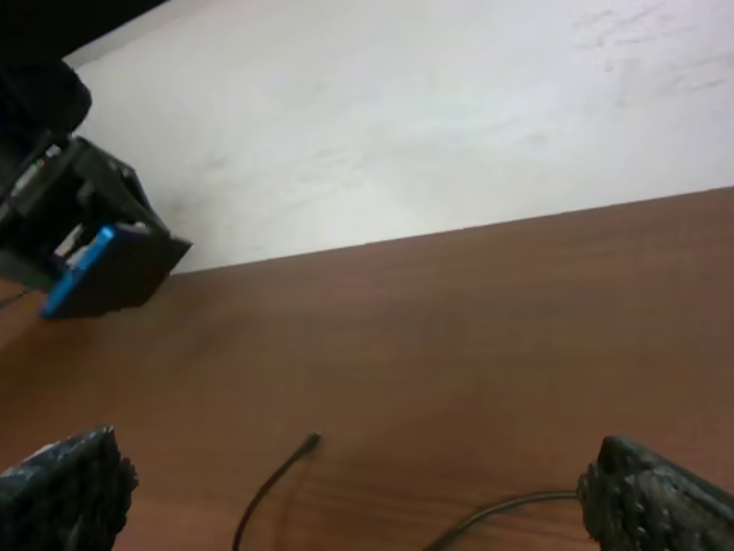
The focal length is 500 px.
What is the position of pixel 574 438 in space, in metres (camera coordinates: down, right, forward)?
(0.110, 0.139, 0.335)

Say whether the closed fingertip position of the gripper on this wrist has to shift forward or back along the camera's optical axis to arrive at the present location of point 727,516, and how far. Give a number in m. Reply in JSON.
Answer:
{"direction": "back", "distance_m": 0.033}

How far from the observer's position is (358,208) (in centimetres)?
70.7

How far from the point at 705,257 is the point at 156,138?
0.731 metres

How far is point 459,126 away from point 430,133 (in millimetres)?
37

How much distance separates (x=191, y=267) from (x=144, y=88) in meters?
0.319

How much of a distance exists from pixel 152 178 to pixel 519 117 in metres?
0.584

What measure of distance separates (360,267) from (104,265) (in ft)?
1.243

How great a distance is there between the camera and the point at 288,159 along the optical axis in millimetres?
702

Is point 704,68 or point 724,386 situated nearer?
point 724,386

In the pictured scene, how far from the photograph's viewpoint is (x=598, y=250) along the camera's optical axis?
514mm

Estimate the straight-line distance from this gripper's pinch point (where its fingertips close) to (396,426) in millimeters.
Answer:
320

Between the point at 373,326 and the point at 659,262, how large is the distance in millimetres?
284

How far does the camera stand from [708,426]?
309 mm

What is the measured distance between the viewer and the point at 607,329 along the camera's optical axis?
412 millimetres

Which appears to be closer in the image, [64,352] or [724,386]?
[724,386]

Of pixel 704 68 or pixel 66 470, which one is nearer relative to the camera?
pixel 66 470

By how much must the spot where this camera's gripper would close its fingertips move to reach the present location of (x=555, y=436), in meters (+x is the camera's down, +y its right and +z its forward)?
(0.076, 0.131, 0.246)

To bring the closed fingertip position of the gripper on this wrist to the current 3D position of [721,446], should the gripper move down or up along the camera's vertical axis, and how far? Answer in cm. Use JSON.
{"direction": "down", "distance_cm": 6.7}

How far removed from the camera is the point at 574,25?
497 mm

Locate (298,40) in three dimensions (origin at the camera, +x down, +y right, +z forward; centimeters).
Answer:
(-28.6, -8.3, 60.1)

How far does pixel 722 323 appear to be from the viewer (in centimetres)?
37.4

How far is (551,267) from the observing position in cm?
51.7

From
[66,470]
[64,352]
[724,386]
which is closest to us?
[66,470]

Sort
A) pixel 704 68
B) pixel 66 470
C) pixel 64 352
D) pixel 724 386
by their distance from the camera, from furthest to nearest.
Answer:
pixel 64 352
pixel 704 68
pixel 724 386
pixel 66 470

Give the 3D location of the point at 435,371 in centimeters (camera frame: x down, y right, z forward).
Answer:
(8.5, 6.0, 44.3)

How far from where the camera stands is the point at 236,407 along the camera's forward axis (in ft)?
1.638
